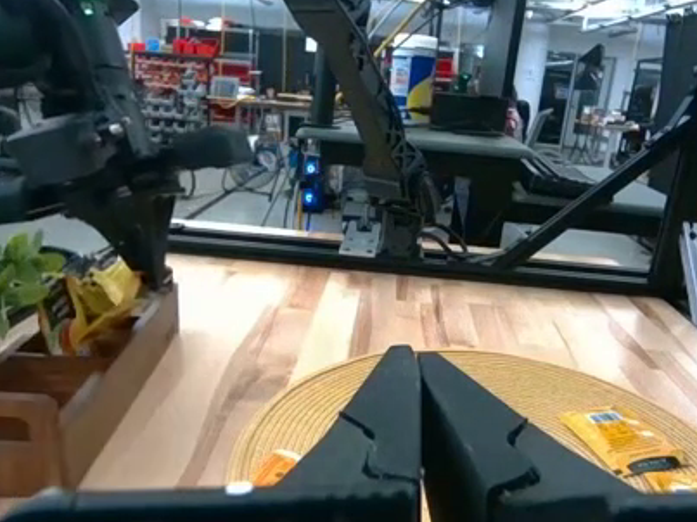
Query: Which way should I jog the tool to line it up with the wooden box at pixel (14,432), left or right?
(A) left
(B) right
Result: A
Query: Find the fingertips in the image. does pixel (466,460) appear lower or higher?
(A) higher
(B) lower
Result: B
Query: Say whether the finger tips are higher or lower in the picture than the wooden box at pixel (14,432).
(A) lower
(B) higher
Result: B
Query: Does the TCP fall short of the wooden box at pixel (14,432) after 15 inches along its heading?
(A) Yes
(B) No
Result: B
